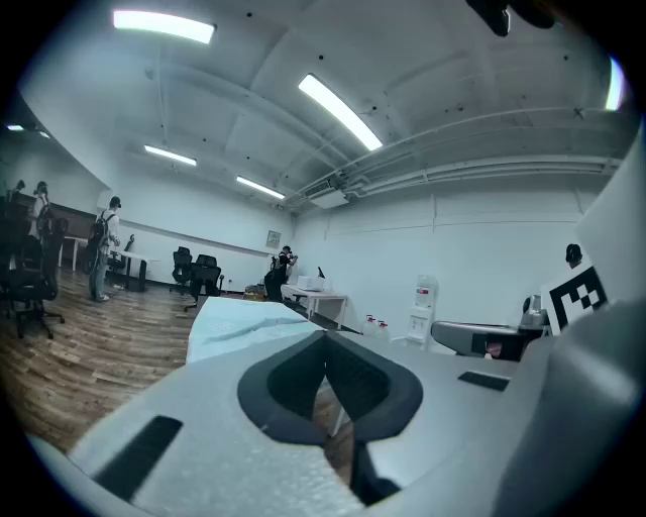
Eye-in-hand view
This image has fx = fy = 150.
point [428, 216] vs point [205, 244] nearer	point [428, 216]
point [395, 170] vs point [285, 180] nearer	point [395, 170]
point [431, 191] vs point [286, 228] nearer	point [431, 191]
